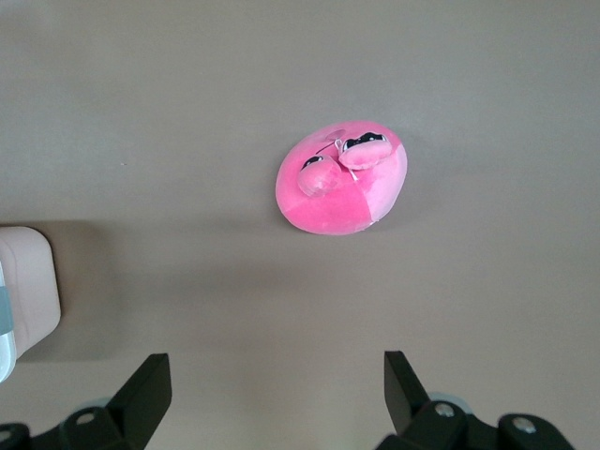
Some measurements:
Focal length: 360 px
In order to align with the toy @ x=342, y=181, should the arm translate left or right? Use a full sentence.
To grasp the toy @ x=342, y=181, the jaws have to slide right.
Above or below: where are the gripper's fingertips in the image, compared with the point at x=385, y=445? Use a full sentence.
The gripper's fingertips appear above the point at x=385, y=445 in the image.
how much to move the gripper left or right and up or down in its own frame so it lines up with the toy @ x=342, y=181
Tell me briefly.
Move 60 mm right and 82 mm up.
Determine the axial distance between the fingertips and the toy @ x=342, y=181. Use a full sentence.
The gripper's remaining advance to be level with the toy @ x=342, y=181 is 270 mm.
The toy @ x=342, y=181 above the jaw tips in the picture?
Yes.
